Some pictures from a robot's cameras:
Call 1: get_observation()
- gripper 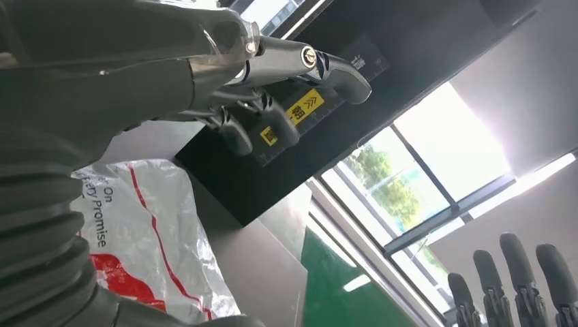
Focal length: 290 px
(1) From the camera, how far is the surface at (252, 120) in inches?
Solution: Approx. 15.7 inches
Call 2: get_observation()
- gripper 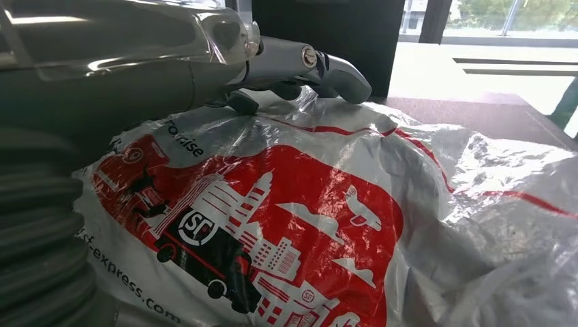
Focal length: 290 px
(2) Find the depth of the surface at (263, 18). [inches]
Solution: Approx. 12.1 inches
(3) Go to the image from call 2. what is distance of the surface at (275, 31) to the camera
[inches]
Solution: Approx. 12.3 inches
